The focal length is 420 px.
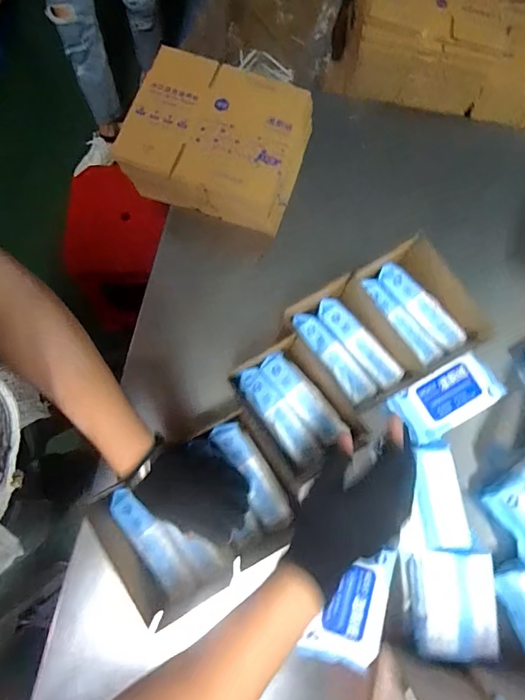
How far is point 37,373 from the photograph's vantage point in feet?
1.324

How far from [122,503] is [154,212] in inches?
28.33

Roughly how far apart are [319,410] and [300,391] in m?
0.035

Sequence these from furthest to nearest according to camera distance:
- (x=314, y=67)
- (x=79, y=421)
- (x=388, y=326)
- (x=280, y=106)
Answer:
(x=314, y=67)
(x=280, y=106)
(x=388, y=326)
(x=79, y=421)

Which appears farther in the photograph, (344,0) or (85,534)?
(344,0)

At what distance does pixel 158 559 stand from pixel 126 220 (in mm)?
812

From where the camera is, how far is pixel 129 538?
53.6 cm

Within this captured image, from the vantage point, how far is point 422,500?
63.7 cm

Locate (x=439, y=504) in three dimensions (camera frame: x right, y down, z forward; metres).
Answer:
(0.254, 0.221, 0.627)

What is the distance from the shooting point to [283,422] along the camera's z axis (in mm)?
563

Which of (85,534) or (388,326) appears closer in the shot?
(388,326)

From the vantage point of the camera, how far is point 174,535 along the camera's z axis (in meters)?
0.531

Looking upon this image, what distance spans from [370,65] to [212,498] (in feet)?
2.680

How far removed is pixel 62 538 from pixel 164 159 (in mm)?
920

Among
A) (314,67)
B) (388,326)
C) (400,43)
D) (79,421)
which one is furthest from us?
(314,67)

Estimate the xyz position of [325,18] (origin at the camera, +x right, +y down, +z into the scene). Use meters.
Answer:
(0.153, -0.810, 0.989)

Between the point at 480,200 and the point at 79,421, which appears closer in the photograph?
the point at 79,421

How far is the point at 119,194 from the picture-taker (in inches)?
39.75

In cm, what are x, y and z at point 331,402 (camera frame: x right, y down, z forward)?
(8.8, 6.6, 55.2)

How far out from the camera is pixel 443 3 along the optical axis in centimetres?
73.7

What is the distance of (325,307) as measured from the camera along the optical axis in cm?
59.3

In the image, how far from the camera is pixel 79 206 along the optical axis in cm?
105.0

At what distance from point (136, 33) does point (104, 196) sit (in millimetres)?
614
